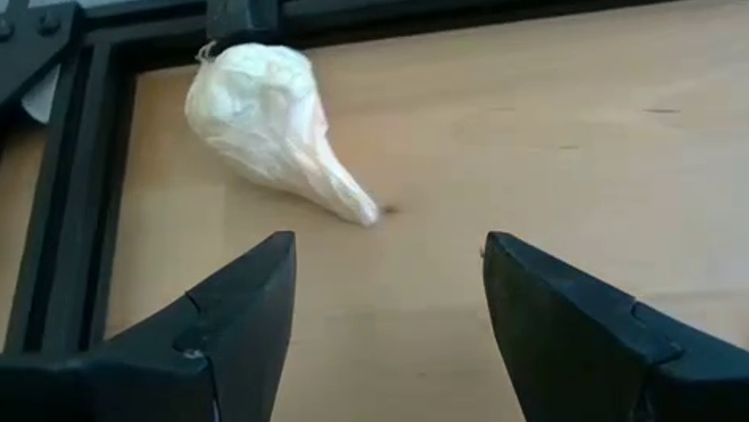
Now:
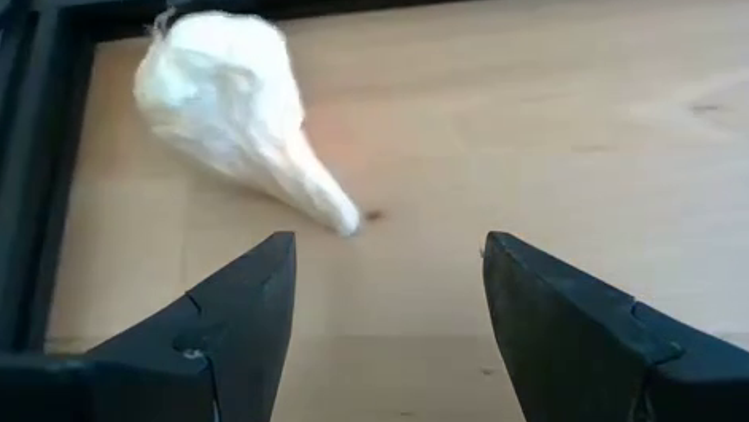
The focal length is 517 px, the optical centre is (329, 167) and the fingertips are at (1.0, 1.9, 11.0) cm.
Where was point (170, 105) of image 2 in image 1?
[221, 119]
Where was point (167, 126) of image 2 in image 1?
[218, 137]
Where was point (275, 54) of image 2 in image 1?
[304, 77]
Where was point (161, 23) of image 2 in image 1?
[205, 52]
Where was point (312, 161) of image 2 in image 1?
[336, 165]
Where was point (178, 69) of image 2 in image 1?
[227, 88]
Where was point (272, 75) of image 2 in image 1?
[303, 93]
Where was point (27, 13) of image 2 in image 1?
[81, 48]
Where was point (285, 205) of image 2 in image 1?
[312, 203]
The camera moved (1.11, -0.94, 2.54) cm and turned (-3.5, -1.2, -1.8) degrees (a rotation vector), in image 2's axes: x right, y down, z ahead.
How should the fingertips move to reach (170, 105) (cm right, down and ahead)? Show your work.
Match in image 1: (221, 119)
Lens distortion: small
With the camera's turn undone = (221, 119) rotated by (3.5, 1.2, 1.8) degrees = (234, 84)
Parallax in x = 234 - 170 = 64 px
Pixels from centre = 234 - 329 = -95 px
Depth = (focal length * move right - pixels from centre * move ahead) / parallax = (517 * 1.11 - (-95) * 2.54) / 64 = (573.87 - (-241.3)) / 64 = 815.17 / 64 = 12.7 cm
Right of the camera = (x - centre x) * depth / focal length = (170 - 329) * 12.7 / 517 = -3.9 cm
Down from the camera = (y - centre y) * depth / focal length = (105 - 167) * 12.7 / 517 = -1.5 cm
Offset = (right, down, depth) - fingertips = (-3.9, -1.5, 12.7) - (1.0, 1.9, 11.0) = (-4.9, -3.4, 1.7) cm
Would closing now pinch that exact spot? no
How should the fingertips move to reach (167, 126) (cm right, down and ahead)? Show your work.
Match in image 1: (218, 137)
Lens distortion: small
With the camera's turn undone = (218, 137) rotated by (3.5, 1.2, 1.8) degrees = (230, 102)
Parallax in x = 230 - 167 = 63 px
Pixels from centre = 230 - 329 = -99 px
Depth = (focal length * move right - pixels from centre * move ahead) / parallax = (517 * 1.11 - (-99) * 2.54) / 63 = (573.87 - (-251.46)) / 63 = 825.33 / 63 = 13.1 cm
Right of the camera = (x - centre x) * depth / focal length = (167 - 329) * 13.1 / 517 = -4.1 cm
Down from the camera = (y - centre y) * depth / focal length = (126 - 167) * 13.1 / 517 = -1.0 cm
Offset = (right, down, depth) - fingertips = (-4.1, -1.0, 13.1) - (1.0, 1.9, 11.0) = (-5.1, -2.9, 2.1) cm
Would closing now pinch that exact spot? no
